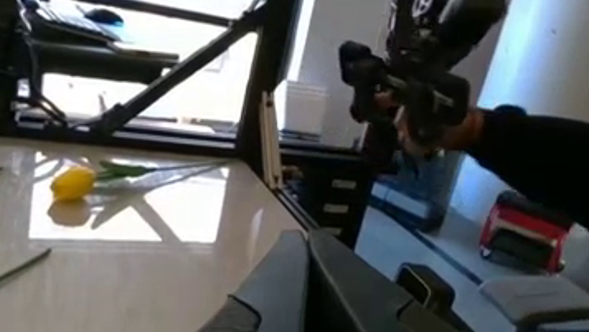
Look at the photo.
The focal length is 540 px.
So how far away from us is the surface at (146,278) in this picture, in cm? 46.0
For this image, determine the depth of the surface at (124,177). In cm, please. 65.8
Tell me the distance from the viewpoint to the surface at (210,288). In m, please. 0.470
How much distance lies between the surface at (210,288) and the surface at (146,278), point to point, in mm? 57
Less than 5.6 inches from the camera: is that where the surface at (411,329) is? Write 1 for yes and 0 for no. 1
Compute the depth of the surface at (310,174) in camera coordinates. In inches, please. 36.0
